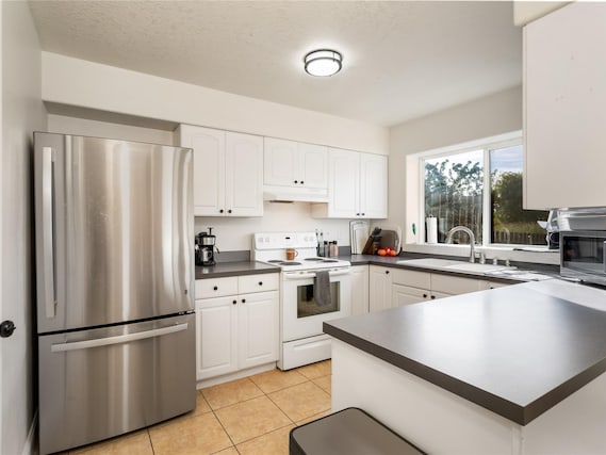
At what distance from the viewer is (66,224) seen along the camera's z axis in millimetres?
1727

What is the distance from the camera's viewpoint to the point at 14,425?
1435 millimetres

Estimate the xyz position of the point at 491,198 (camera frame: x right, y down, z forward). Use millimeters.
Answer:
(1870, -286, 3324)

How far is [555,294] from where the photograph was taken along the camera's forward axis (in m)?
1.59

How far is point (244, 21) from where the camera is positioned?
1.88 m

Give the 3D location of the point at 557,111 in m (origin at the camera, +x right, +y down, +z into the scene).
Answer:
(0.81, -0.37, 1.07)

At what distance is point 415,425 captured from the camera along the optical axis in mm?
914

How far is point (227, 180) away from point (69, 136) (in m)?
1.28

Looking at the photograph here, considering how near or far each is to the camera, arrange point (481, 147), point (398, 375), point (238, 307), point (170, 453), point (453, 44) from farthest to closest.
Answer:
point (481, 147) > point (238, 307) > point (453, 44) > point (170, 453) > point (398, 375)

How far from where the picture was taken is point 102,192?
182cm

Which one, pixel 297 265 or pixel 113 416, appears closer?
pixel 113 416

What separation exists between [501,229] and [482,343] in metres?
2.68

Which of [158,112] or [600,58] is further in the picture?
[158,112]

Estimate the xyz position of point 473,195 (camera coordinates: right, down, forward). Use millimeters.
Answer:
(1768, -333, 3470)

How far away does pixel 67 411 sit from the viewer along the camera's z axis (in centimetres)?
173

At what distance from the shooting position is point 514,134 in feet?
9.79

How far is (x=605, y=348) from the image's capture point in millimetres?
937

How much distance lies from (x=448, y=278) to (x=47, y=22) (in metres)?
3.26

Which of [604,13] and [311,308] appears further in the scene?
[311,308]

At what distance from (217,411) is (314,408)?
2.19 ft

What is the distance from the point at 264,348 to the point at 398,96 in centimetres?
256

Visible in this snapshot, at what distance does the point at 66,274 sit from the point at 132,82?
1.55m

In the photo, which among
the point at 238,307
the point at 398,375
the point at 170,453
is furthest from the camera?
the point at 238,307
